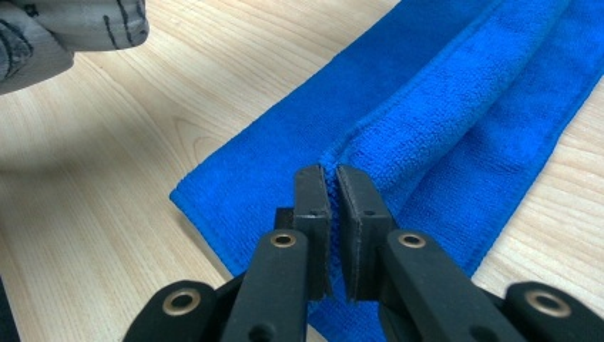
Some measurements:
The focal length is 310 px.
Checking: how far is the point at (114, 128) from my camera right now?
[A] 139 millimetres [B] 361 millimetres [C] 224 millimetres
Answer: [C] 224 millimetres
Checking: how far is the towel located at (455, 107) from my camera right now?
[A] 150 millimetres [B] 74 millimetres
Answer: [A] 150 millimetres
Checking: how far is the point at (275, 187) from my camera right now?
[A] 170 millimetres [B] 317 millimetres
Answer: [A] 170 millimetres
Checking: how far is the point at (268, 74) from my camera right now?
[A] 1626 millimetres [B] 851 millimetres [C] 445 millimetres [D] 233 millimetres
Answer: [D] 233 millimetres
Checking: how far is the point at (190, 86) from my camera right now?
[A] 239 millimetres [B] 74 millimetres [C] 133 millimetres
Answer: [A] 239 millimetres
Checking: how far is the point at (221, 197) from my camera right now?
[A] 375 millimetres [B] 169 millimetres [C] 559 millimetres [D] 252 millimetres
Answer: [B] 169 millimetres
